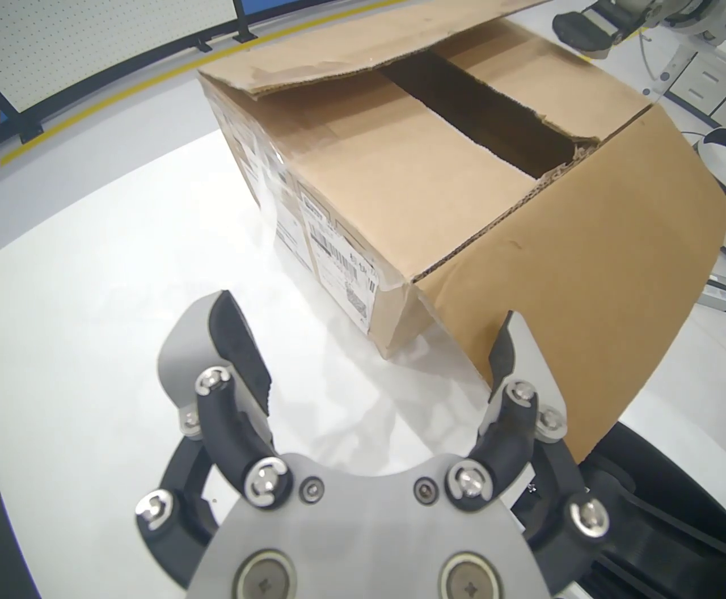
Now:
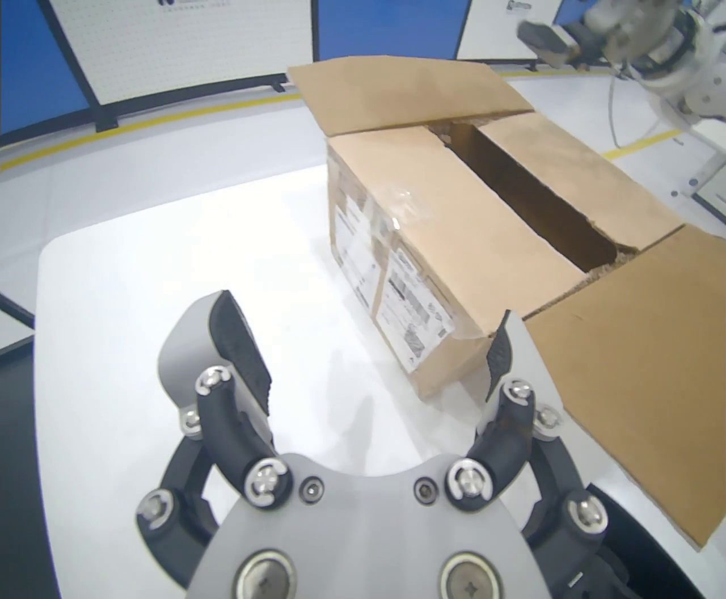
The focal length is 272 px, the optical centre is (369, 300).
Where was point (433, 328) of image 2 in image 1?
[363, 282]
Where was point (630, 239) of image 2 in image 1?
[589, 130]
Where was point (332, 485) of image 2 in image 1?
on the gripper
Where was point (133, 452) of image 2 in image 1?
[88, 477]
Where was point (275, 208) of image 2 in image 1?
[195, 180]
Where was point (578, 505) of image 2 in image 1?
on the gripper
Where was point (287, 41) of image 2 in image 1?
out of view
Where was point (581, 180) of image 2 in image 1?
[527, 69]
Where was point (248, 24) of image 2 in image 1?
out of view
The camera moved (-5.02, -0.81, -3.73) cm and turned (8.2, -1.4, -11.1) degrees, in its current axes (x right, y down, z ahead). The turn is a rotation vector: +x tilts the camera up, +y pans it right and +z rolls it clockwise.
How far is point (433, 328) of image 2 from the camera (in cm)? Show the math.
Same point in image 1: (363, 282)
Lens distortion: small
Without the rotation = (363, 282) rotated by (-8.2, 1.4, 11.1) degrees = (369, 321)
Parallax in x = 369 - 433 = -64 px
Pixels from centre = 369 - 369 = 0 px
Depth = (focal length · move right - pixels from centre · move ahead) / parallax = (272 · (-5.02) - 0 · (-3.73)) / (-64) = (-1365.44 - 0) / (-64) = -1365.44 / (-64) = 21.3 cm
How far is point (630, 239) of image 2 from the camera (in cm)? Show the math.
Same point in image 1: (589, 130)
Lens distortion: too large to triangulate
Depth by eye ≈ 22.5 cm
